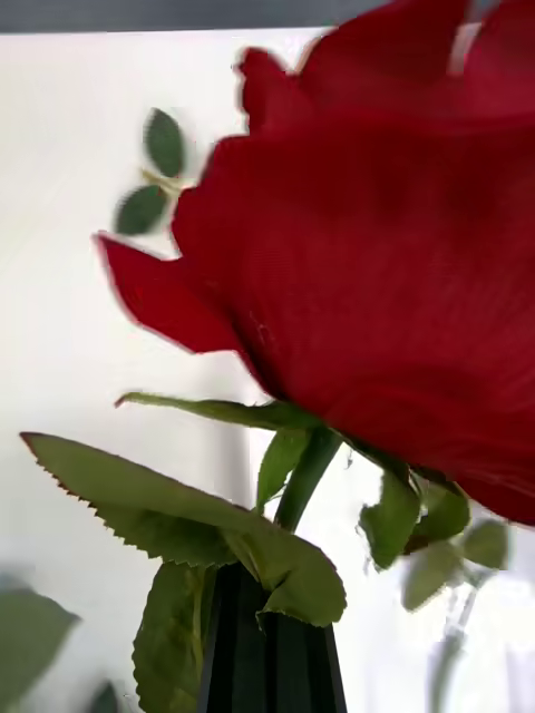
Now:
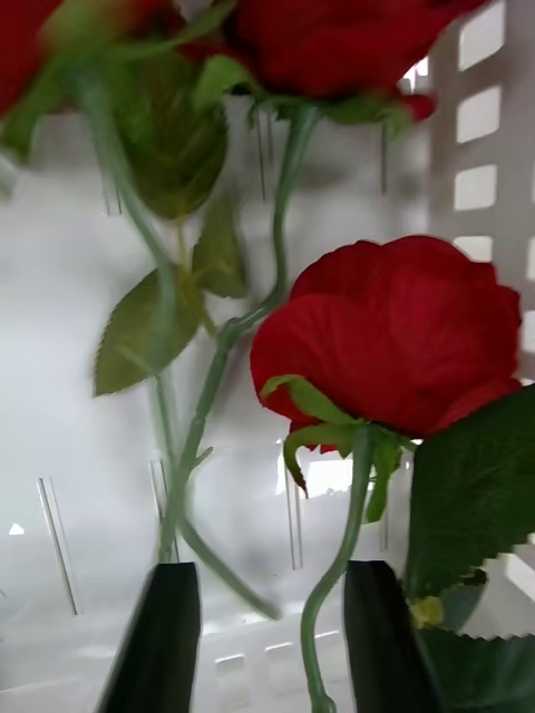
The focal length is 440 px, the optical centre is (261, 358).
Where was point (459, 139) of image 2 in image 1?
out of view
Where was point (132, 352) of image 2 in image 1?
[424, 585]
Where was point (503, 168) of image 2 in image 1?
out of view
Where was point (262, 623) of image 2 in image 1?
out of view
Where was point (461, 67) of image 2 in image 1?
out of view
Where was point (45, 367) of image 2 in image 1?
[373, 590]
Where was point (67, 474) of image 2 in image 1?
[377, 654]
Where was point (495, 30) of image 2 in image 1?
out of view
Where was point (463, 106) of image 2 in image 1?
out of view
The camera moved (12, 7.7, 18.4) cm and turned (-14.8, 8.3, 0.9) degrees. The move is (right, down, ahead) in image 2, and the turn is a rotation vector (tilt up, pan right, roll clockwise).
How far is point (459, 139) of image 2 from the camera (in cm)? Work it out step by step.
In image 1: out of view, so can't triangulate
Depth by eye ≈ 16.2 cm
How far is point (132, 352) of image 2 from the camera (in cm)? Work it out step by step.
In image 1: (424, 585)
Lens distortion: small
Without the rotation = (424, 585) rotated by (14.8, -8.3, -0.9) degrees = (346, 448)
Shift in x = 346 - 132 = 214 px
Pixels from centre = 346 - 261 = 85 px
Depth = (focal length * move right - pixels from centre * move ahead) / shift = (440 * 12 - 85 * 18.4) / 214 = (5280 - 1564) / 214 = 3716 / 214 = 17.4 cm
